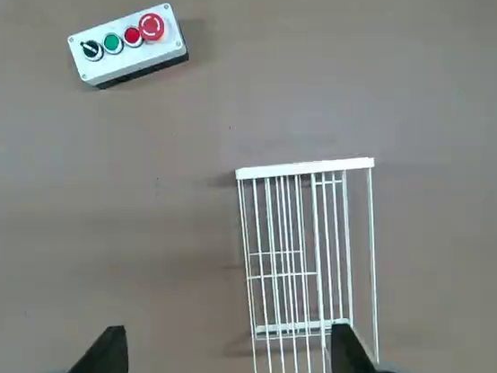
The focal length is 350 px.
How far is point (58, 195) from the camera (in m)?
0.626
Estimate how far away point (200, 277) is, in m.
0.640
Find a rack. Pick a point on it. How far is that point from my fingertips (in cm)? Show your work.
Where the fingertips would meet: pixel (232, 326), depth ≈ 15.6 cm
Rack: pixel (309, 266), depth ≈ 63.5 cm
Ahead = object depth - fingertip depth = 63.5 - 15.6 = 47.9 cm
Right of the fingertips ≈ 11.4 cm
Down from the fingertips ≈ 5.8 cm
Total distance = √(ahead² + right² + down²) = √(47.9² + 11.4² + 5.8²) = 49.6 cm
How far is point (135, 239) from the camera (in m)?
0.633
